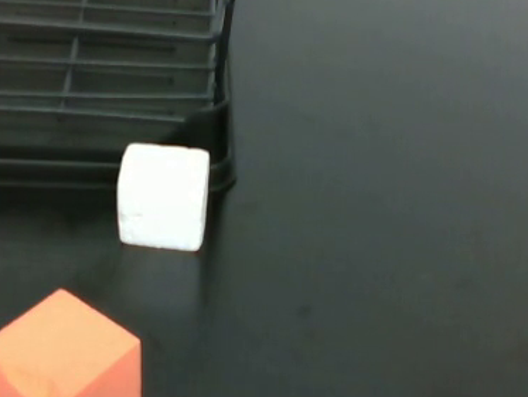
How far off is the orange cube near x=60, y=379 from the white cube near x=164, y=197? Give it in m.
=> About 0.124 meters apart.
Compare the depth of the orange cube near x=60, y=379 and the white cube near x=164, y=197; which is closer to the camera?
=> The orange cube is nearer the lens.
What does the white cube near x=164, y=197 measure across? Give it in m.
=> The white cube near x=164, y=197: about 0.040 meters.
